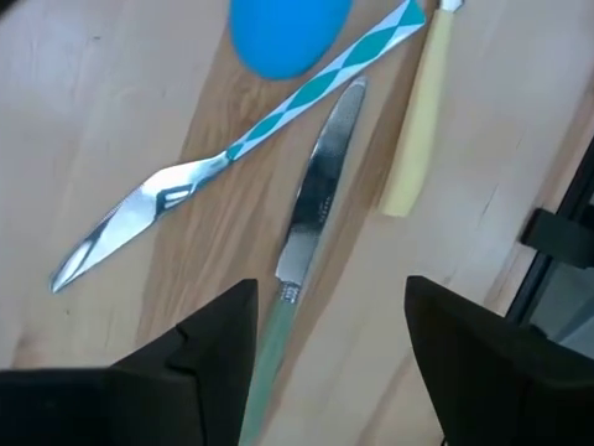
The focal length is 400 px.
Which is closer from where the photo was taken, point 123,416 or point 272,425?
point 123,416

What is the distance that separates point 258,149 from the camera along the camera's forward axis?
21.0cm

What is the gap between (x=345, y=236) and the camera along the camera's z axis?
234 mm

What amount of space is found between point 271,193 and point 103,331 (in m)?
0.115

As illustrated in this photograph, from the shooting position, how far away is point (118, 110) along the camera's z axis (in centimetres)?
19.0

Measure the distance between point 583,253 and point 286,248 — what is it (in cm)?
20.9

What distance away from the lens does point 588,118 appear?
0.256m

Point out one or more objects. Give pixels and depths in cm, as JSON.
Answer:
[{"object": "green-handled knife", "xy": [305, 236], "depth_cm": 22.7}]

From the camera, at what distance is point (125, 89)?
18.9 centimetres

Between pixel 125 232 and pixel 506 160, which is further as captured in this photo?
pixel 506 160

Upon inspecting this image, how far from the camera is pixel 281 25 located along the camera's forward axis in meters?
0.197

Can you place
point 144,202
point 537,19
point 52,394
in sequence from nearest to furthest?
point 52,394 < point 144,202 < point 537,19

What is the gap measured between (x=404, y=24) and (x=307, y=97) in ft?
0.207

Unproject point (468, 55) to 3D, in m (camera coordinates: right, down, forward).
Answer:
(0.098, -0.095, 0.226)

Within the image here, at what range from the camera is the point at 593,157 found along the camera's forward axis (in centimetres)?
26.5

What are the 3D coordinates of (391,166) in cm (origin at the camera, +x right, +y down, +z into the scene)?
(5.4, -3.2, 22.8)

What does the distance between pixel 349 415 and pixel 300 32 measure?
0.234 meters

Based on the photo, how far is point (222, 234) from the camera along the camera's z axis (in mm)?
216
